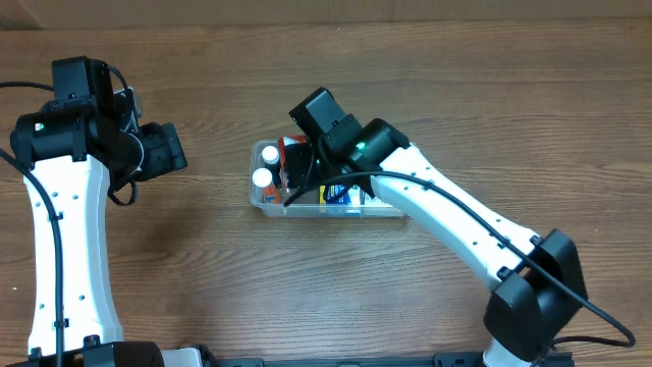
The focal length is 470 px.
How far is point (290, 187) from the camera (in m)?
0.716
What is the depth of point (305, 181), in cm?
69.7
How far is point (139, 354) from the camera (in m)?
0.429
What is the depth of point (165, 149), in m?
0.627
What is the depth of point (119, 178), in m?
0.627
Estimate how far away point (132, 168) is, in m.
0.594
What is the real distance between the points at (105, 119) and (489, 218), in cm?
40.8
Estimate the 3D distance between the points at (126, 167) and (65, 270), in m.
0.200
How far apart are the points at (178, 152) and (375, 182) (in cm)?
28.9
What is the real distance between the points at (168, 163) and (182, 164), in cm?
2.4
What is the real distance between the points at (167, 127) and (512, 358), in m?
0.549
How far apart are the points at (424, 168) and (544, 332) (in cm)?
20.3
